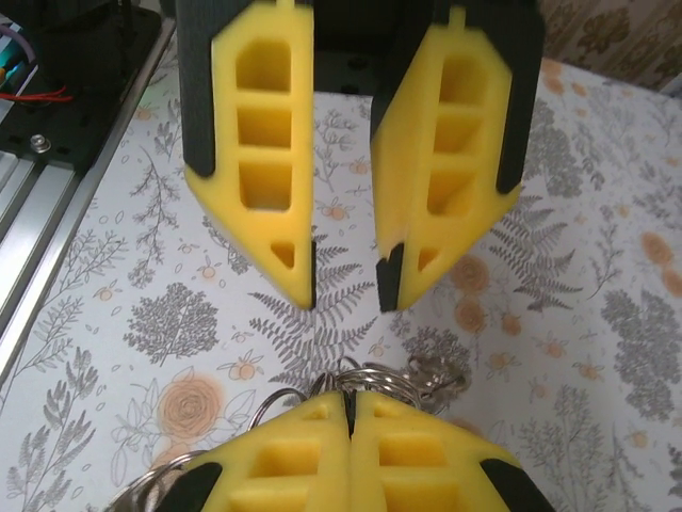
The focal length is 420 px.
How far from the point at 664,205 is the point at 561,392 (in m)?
0.295

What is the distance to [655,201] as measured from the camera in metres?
0.483

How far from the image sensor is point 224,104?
0.267 ft

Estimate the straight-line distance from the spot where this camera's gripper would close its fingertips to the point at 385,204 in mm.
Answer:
56

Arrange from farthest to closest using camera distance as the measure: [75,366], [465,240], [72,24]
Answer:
[72,24], [75,366], [465,240]

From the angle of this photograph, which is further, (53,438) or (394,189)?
(53,438)

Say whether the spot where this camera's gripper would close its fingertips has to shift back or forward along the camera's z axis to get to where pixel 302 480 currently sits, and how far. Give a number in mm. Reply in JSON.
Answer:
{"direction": "back", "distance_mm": 34}

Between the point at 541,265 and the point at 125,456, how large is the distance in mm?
375

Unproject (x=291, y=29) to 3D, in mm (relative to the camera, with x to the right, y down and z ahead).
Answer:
(-10, -44, 81)

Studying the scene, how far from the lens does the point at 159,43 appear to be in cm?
41.2

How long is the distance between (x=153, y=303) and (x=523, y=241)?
0.336 metres

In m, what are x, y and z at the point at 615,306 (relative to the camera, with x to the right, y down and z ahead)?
(0.262, 0.049, 0.399)

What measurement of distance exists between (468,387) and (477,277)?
10.0cm

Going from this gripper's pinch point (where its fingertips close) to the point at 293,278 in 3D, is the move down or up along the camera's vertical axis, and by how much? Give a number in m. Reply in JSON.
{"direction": "up", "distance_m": 0.031}

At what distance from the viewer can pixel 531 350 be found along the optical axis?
356 mm

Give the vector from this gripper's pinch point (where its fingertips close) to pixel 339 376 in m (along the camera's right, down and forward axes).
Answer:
(-0.005, 0.053, 0.213)

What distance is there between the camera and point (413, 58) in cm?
9.7

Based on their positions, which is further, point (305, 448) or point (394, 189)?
point (394, 189)

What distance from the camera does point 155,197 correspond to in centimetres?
33.7

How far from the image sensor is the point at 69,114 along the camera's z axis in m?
0.341

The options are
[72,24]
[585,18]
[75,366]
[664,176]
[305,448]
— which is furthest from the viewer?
[585,18]

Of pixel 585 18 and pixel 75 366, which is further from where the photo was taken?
pixel 585 18

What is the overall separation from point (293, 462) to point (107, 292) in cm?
27.5

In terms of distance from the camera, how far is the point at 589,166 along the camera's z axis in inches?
19.01

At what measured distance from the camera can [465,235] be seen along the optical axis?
0.311ft

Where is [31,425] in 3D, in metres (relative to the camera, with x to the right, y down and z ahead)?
(-0.191, 0.103, 0.251)

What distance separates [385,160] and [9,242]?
0.309m
